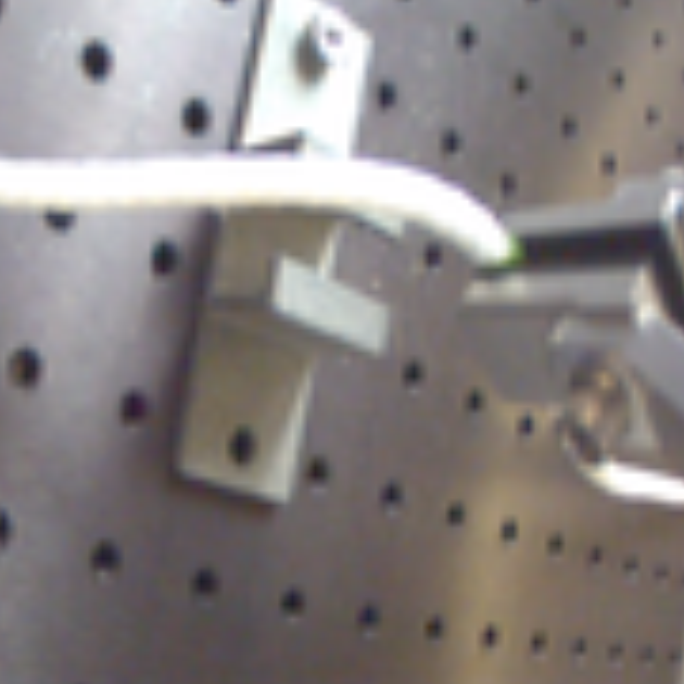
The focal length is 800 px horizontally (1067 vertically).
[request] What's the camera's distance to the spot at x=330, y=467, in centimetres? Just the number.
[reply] 19.8
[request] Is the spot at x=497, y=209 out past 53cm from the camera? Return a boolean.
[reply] False
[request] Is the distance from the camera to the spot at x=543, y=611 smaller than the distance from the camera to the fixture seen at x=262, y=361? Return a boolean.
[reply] False
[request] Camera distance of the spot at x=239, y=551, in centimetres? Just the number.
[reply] 18.3
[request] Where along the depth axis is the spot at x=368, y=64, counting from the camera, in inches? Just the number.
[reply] 7.9
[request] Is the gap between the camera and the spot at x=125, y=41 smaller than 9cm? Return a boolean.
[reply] False
